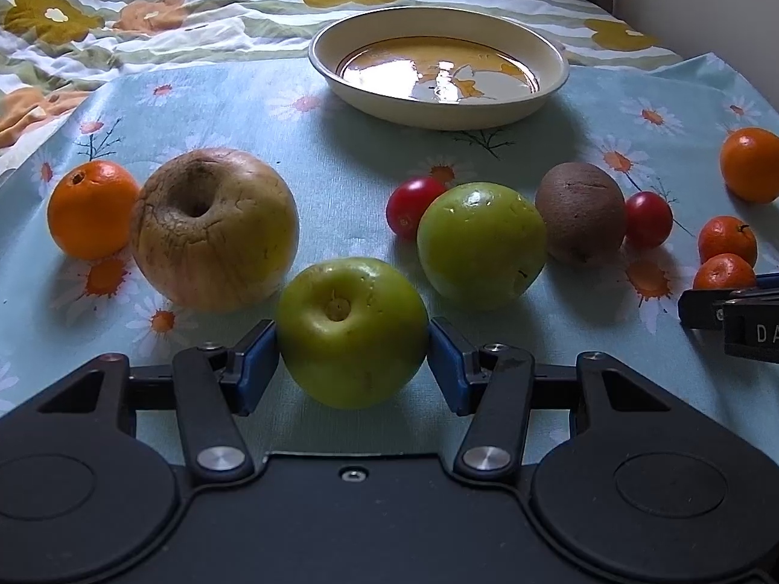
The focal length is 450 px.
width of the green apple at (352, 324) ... 4.7 cm
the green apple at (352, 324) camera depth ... 12.8 cm
